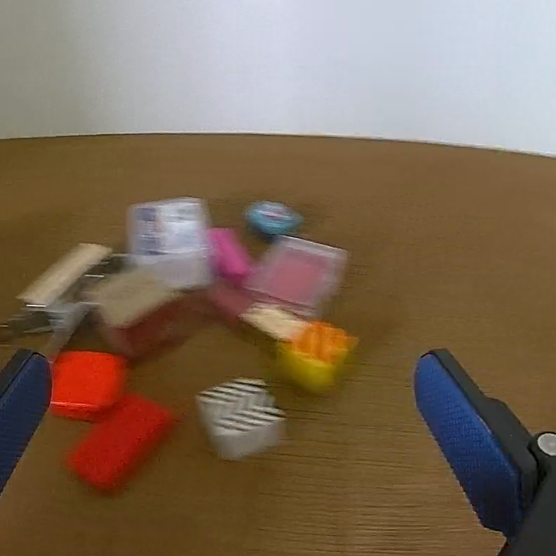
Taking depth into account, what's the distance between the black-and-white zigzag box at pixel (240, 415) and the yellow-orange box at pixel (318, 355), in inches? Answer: About 2.2 in apart.
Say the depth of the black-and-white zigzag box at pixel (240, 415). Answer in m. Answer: 0.221 m, roughly.
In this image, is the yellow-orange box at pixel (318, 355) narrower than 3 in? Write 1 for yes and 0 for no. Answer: 1
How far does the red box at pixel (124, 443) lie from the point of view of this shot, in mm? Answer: 218 mm from the camera.
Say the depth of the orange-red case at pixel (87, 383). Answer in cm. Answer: Estimated at 24.5 cm.
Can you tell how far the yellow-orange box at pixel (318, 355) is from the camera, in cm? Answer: 24.1 cm or so.
